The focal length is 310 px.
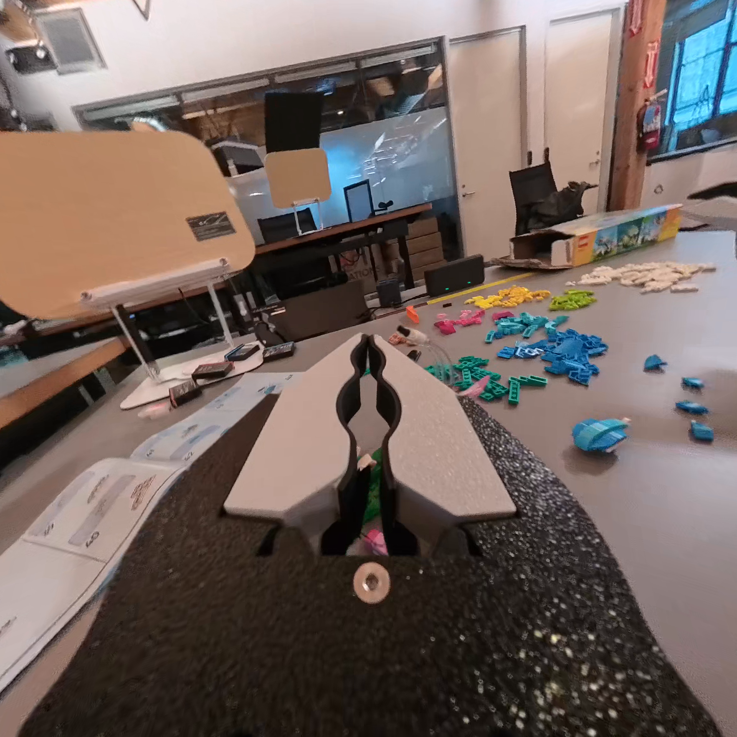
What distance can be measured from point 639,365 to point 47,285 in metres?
0.684

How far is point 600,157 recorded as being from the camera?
4145mm

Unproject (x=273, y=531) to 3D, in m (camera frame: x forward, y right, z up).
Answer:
(0.061, -0.019, -0.032)

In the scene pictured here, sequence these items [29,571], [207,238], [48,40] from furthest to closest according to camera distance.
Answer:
[48,40] → [207,238] → [29,571]

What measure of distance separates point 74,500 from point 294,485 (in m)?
0.315

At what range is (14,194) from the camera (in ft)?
1.293

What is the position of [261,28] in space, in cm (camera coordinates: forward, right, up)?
(293.4, -101.1, 322.9)

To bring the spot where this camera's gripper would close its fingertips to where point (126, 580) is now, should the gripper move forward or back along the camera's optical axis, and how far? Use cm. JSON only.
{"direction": "back", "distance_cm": 9.9}

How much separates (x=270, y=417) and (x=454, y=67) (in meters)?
4.835

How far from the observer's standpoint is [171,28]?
279.8cm

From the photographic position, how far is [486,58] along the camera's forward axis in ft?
11.350

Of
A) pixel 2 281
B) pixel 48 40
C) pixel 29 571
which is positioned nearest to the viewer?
pixel 29 571

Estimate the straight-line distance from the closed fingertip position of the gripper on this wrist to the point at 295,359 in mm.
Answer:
367

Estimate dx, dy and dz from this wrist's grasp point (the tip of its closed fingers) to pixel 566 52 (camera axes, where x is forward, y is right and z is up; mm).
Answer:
(3433, 2294, 3650)

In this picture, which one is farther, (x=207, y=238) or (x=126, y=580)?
(x=207, y=238)

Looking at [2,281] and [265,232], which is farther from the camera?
[265,232]

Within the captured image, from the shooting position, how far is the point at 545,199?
2.734 m

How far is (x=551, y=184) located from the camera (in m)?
2.964

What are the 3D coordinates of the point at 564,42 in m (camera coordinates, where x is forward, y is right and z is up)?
(3.544, 2.242, 3.737)

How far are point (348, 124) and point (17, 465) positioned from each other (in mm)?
4228

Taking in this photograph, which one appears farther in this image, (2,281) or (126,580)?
(2,281)

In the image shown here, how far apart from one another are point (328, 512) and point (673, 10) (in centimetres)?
658.2

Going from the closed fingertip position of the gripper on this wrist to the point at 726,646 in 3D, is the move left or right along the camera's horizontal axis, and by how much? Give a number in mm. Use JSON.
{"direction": "right", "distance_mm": 131}

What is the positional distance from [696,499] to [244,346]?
0.607 meters

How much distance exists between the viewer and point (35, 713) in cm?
4.1

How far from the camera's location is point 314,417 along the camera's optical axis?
0.087 m

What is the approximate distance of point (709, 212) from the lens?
25.4 cm
